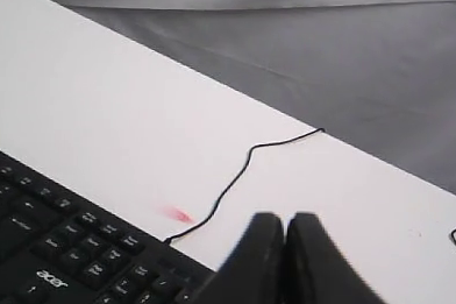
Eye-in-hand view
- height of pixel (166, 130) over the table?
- 0.0 inches
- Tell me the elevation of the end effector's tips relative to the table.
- 9.3 inches
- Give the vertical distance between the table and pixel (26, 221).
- 1.1 inches
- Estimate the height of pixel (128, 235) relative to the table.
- 1.0 inches
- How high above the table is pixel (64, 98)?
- 0.0 inches
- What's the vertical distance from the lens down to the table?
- 12.5 inches
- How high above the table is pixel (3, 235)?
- 1.0 inches
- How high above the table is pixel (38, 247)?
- 1.0 inches
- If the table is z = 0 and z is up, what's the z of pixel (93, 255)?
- 1.0 inches
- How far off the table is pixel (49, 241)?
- 1.0 inches
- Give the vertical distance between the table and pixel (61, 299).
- 0.9 inches
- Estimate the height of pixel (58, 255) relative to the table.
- 1.0 inches
